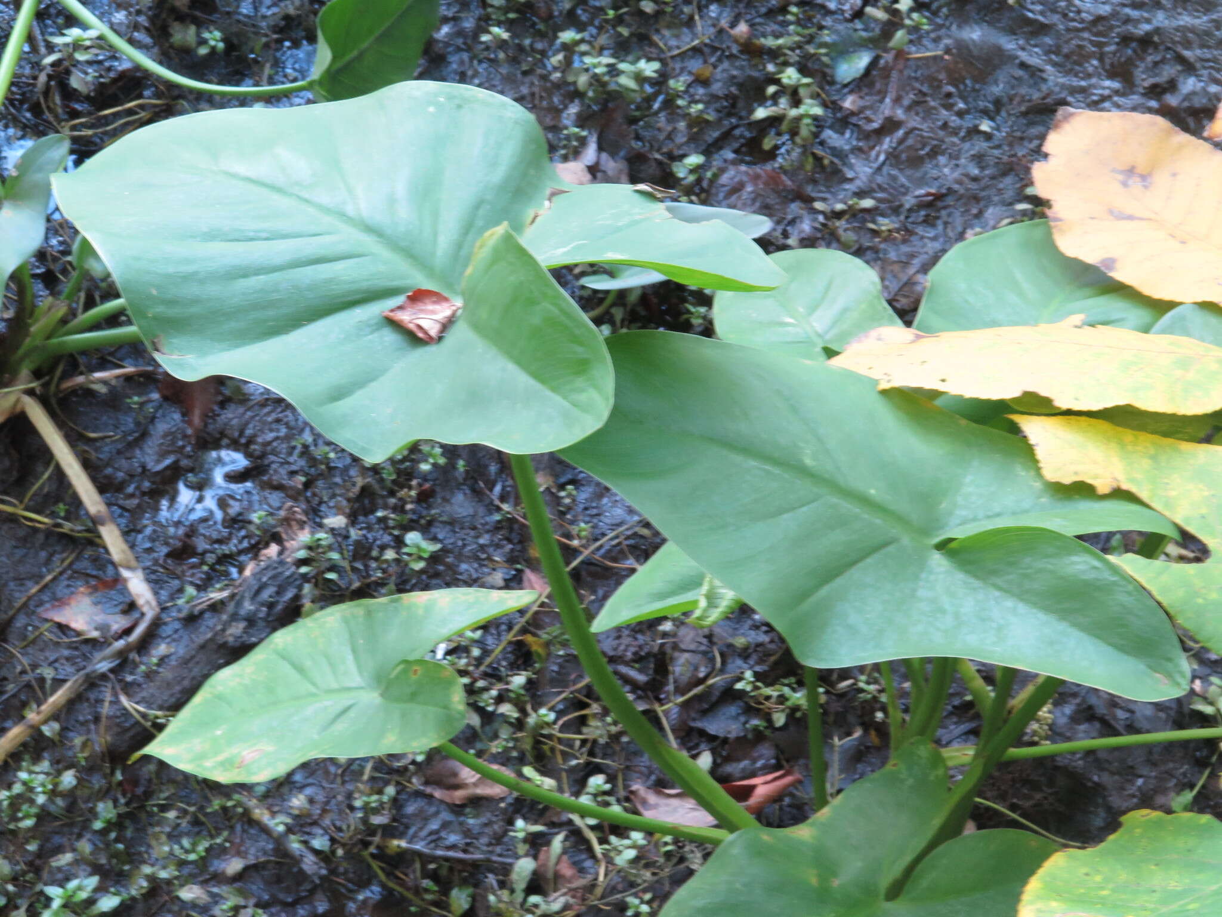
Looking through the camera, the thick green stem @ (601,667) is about 540 mm away.
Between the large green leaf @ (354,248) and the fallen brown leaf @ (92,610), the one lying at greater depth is the fallen brown leaf.
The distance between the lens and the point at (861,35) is 899 mm.
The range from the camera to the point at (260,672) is 549 mm.
